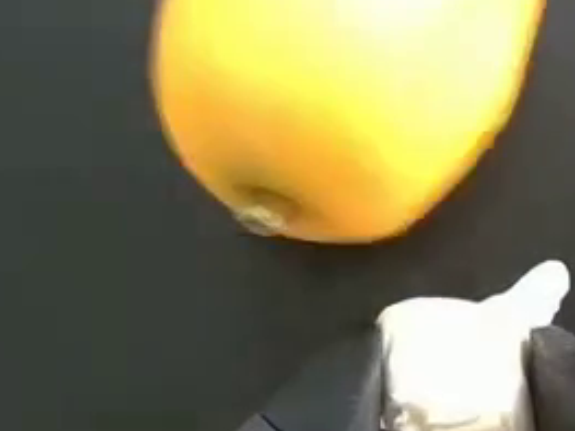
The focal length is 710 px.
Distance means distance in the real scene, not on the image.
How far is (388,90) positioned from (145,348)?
0.077 meters

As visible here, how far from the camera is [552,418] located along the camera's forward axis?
0.087m

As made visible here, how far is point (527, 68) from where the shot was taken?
0.140 metres

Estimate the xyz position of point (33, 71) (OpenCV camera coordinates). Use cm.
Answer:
(-5.2, -3.0, 16.1)

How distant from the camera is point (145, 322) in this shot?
14.3 cm

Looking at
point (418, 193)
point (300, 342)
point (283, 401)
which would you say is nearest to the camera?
point (283, 401)

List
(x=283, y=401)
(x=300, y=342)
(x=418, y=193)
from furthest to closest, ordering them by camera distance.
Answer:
(x=300, y=342) → (x=418, y=193) → (x=283, y=401)

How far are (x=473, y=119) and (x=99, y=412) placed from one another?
90mm

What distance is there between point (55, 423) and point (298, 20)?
0.308 ft

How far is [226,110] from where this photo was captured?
94 mm

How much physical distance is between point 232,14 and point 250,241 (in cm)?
5.9

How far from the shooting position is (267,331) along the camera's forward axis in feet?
0.449

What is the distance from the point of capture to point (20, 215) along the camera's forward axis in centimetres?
15.3

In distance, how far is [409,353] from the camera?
9.6 centimetres

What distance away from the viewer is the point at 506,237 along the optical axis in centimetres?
13.2

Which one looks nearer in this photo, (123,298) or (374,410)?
(374,410)

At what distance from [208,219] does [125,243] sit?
1.7cm

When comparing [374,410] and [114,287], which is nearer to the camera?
[374,410]

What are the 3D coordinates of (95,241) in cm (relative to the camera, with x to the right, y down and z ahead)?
(-3.7, 0.5, 14.9)

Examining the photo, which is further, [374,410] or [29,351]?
[29,351]

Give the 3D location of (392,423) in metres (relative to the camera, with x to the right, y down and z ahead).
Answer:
(0.014, 0.028, 0.095)

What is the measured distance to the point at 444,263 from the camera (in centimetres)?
13.3
